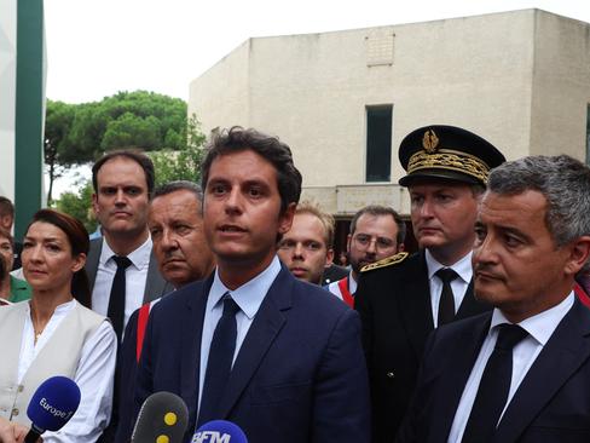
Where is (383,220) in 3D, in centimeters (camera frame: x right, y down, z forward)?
(67, 0, 573)

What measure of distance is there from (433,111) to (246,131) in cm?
1990

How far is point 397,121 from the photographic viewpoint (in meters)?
22.1

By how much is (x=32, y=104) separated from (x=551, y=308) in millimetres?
12931

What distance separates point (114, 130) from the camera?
47.3 meters

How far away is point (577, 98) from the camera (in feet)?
73.2

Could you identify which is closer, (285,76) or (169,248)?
(169,248)

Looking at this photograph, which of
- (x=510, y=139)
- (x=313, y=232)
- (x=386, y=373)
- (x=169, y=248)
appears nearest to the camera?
(x=386, y=373)

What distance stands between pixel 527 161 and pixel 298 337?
898 mm

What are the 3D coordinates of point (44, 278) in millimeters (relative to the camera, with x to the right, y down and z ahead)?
(-1296, 297, 3839)

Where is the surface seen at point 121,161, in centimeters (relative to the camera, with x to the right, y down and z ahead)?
(-110, -38, 474)

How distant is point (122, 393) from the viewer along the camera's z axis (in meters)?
3.25

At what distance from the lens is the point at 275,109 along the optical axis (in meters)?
23.5

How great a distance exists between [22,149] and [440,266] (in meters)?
12.1

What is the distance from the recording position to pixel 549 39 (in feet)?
70.5

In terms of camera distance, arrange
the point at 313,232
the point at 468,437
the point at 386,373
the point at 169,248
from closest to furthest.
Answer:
1. the point at 468,437
2. the point at 386,373
3. the point at 169,248
4. the point at 313,232

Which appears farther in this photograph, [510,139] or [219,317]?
[510,139]

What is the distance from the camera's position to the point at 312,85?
907 inches

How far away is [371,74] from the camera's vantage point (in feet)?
73.6

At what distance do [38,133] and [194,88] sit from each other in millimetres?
14243

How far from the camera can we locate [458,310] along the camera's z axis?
3018 mm

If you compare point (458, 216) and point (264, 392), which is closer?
point (264, 392)

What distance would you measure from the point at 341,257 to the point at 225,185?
55.7 ft
